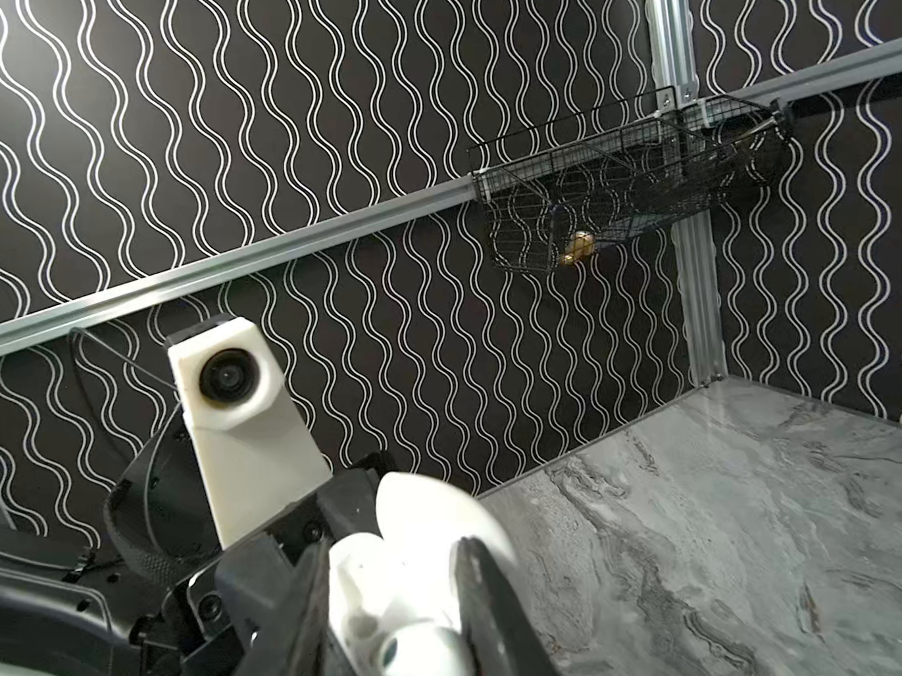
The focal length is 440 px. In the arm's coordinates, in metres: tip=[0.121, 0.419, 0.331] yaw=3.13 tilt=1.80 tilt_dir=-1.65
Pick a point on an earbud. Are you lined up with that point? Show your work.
Earbud: at (424, 667)
Going straight down, the gripper lands: below the image
Offset right in the image ~ 0.005 m
Offset up in the image ~ -0.017 m (measured parallel to the ground, though from here the point appears above the landing spot)
Image right, in the arm's axes = (cos(yaw), sin(yaw)) = (cos(3.13), sin(3.13)) = (-1.000, 0.012)
Image up, in the arm's axes = (-sin(yaw), cos(yaw)) = (-0.012, -1.000)
Move = offset right * image right + offset up * image up = 0.005 * (-1.000, 0.012) + (-0.017) * (-0.012, -1.000) = (-0.005, 0.017) m
New position = tip + move = (0.121, 0.419) + (-0.005, 0.017) = (0.116, 0.436) m
Length of the move = sqrt((-0.005)**2 + 0.017**2) = 0.018 m
Lined up (within 0.02 m)? 0.018 < 0.02, so yes
